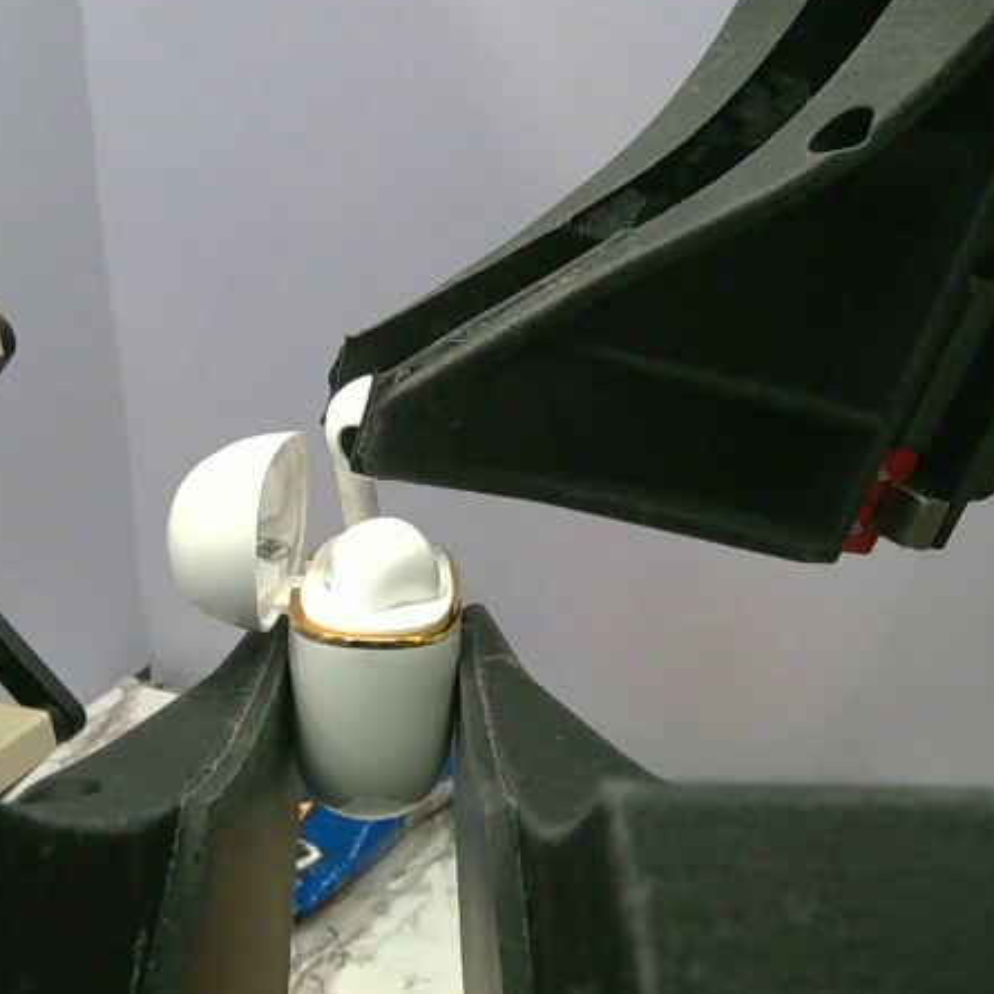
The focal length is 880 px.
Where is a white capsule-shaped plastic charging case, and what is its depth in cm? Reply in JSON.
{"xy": [371, 606], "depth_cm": 10.8}
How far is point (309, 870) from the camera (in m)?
0.63
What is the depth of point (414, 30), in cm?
69.3
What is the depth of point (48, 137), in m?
0.78
